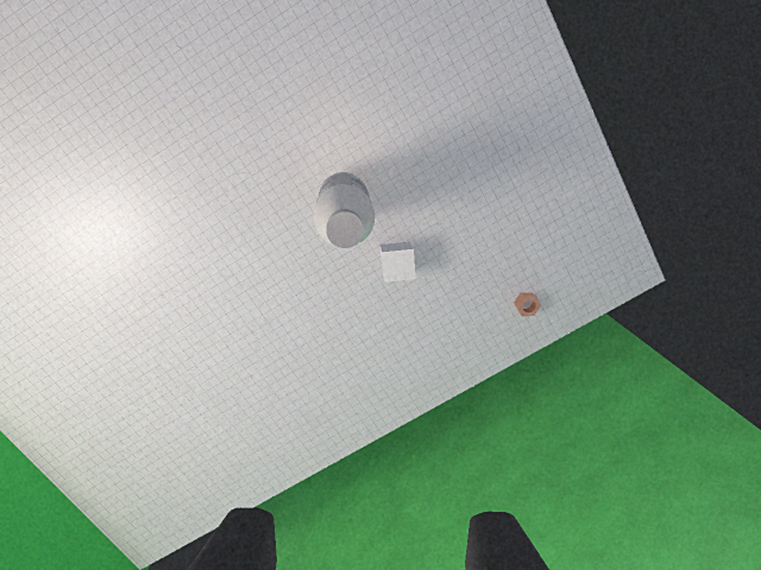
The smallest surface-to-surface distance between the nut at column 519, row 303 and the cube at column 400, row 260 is 13.4 centimetres.
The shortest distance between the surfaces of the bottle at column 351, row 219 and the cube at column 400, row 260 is 4.1 centimetres.
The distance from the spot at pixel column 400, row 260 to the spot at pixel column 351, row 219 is 17.0 centimetres.
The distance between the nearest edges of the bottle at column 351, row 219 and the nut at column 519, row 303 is 21.6 centimetres.
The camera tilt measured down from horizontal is 72 deg.
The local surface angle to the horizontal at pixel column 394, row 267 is 0 deg.
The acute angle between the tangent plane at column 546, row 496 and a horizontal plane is 90 deg.
